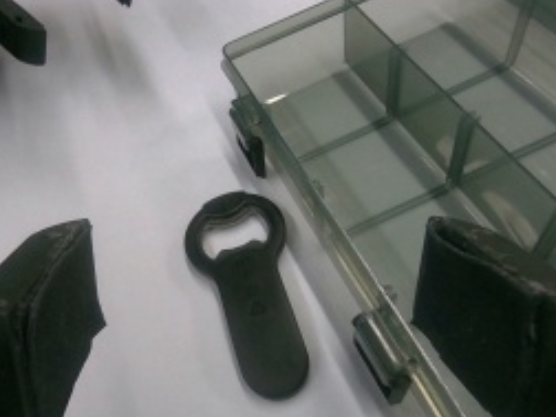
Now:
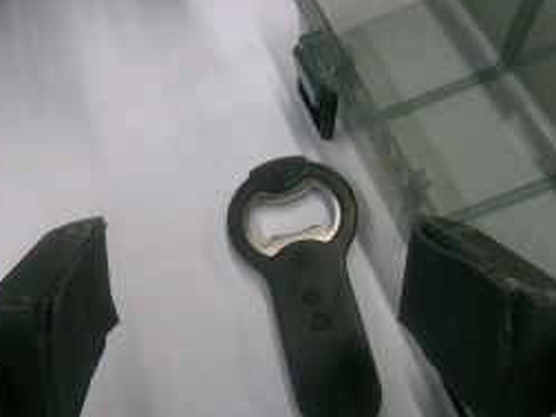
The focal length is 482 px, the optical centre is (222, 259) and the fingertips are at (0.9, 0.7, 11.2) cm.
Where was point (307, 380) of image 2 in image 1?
[250, 355]
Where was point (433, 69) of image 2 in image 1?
[340, 122]
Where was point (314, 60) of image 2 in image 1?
[242, 116]
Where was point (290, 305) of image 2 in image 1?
[234, 299]
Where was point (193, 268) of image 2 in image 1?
[158, 281]
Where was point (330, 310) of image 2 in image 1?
[265, 300]
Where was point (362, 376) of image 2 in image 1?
[293, 348]
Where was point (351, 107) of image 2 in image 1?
[275, 148]
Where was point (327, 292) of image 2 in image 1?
[262, 287]
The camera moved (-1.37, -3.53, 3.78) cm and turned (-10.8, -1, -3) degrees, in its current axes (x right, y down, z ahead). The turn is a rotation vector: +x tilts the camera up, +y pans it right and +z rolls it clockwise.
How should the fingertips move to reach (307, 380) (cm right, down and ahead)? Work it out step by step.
In image 1: (250, 355)
Lens distortion: small
Corrected for the turn = (250, 355) rotated by (10.8, 1, 3) degrees = (255, 265)
Parallax in y = 265 − 380 = -115 px
Pixels from centre = 265 − 259 = 6 px
Depth = (focal length × move down − pixels from centre × move ahead) / parallax = (482 × (-3.53) − 6 × 3.78) / (-115) = (-1701.46 − 22.68) / (-115) = -1724.14 / (-115) = 15.0 cm
Right of the camera = (x − centre x) × depth / focal length = (307 − 222) × 15.0 / 482 = 2.6 cm
Down from the camera = (y − centre y) × depth / focal length = (380 − 259) × 15.0 / 482 = 3.8 cm
From the fingertips = (right, down, depth) − fingertips = (2.6, 3.8, 15.0) − (0.9, 0.7, 11.2) = (1.7, 3.1, 3.8) cm
Is that point where the fingertips would close? no
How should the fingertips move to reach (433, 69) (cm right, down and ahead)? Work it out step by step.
In image 1: (340, 122)
Lens distortion: small
Corrected for the turn = (340, 122) rotated by (10.8, 1, 3) degrees = (368, 23)
Parallax in x = 368 − 433 = -65 px
Pixels from centre = 368 − 222 = 146 px
Depth = (focal length × move right − pixels from centre × move ahead) / parallax = (482 × (-1.37) − 146 × 3.78) / (-65) = (-660.34 − 551.88) / (-65) = -1212.22 / (-65) = 18.6 cm
Right of the camera = (x − centre x) × depth / focal length = (433 − 222) × 18.6 / 482 = 8.1 cm
Down from the camera = (y − centre y) × depth / focal length = (69 − 259) × 18.6 / 482 = -7.3 cm
From the fingertips = (right, down, depth) − fingertips = (8.1, -7.3, 18.6) − (0.9, 0.7, 11.2) = (7.2, -8.0, 7.4) cm
Is that point where the fingertips would close? no
